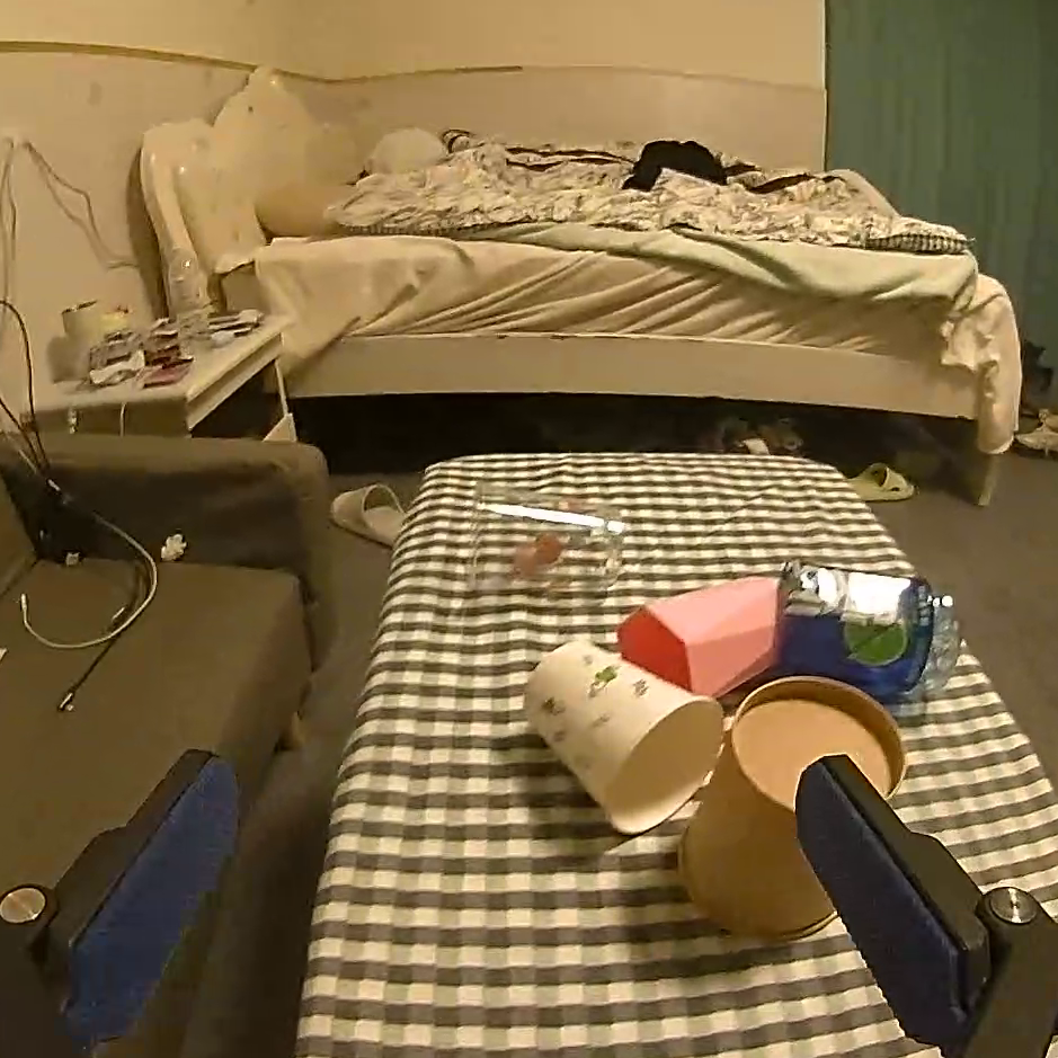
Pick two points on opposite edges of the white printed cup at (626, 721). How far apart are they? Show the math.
Physical size ~ 6.0 cm
Endpoints: (569, 770), (672, 684)
Size in the image = sqrt((672 - 569)**2 + (770 - 684)**2) = 134 px
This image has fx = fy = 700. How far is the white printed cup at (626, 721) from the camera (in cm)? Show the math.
Depth = focal length * physical size / size in the image = 700 * 6.0 / 134 = 31.3 cm
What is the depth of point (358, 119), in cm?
244.8
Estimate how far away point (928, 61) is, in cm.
207.4
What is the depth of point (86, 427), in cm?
102.5
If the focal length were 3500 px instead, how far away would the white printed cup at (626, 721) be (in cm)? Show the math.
Depth = focal length * physical size / size in the image = 3500 * 6.0 / 134 = 156.7 cm
